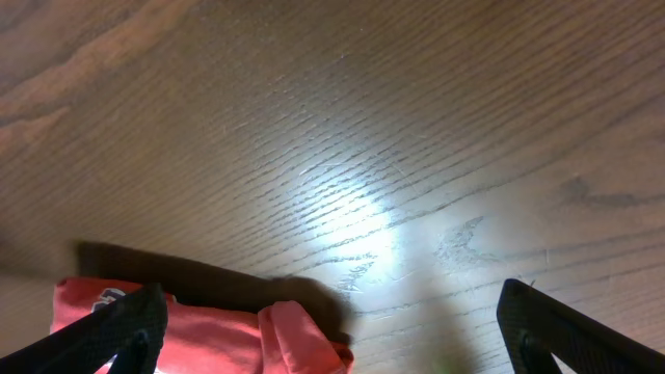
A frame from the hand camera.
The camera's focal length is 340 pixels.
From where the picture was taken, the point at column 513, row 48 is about 6.6 in away.
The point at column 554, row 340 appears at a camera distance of 2.9 in.
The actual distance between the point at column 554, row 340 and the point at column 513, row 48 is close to 5.8 in.
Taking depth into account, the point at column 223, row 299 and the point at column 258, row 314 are 1.1 in apart.
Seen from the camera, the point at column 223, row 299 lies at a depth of 10.1 in.
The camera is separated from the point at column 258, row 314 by 10.2 in.
